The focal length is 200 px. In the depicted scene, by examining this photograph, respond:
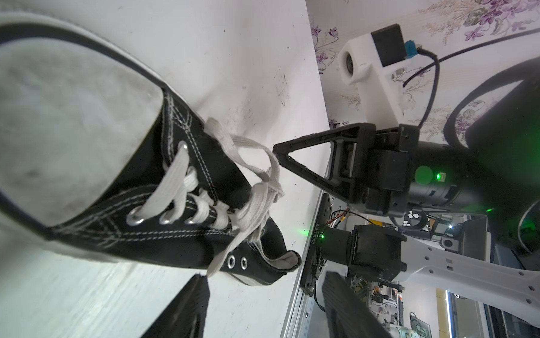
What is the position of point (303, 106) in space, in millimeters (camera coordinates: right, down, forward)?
(57, -101, 347)

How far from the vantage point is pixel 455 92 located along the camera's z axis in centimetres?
44.3

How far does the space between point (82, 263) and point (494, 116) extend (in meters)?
0.285

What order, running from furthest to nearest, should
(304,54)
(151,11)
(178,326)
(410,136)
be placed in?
(304,54), (410,136), (151,11), (178,326)

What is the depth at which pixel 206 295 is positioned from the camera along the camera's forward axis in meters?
0.087

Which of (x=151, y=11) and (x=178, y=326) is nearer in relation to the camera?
(x=178, y=326)

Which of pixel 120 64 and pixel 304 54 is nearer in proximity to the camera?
pixel 120 64

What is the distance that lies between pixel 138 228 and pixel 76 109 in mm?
51

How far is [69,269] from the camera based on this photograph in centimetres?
9.7

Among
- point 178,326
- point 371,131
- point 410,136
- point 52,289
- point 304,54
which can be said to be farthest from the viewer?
point 304,54

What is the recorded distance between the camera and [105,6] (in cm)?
10.2

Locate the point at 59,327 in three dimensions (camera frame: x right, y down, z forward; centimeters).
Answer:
(-10.0, 7.1, 9.5)

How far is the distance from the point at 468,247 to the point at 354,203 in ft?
2.570

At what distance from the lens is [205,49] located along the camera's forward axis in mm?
160

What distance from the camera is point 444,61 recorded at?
0.412 m

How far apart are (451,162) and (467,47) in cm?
36.7

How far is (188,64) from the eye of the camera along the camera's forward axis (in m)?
0.147

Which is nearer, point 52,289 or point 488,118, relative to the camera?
point 52,289

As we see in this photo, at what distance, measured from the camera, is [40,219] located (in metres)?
0.067

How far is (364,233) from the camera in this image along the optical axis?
0.391 metres

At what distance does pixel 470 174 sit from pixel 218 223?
0.212 metres

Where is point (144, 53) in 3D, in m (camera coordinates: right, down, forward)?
(-0.075, -0.065, 0.120)

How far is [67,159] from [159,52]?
0.091m
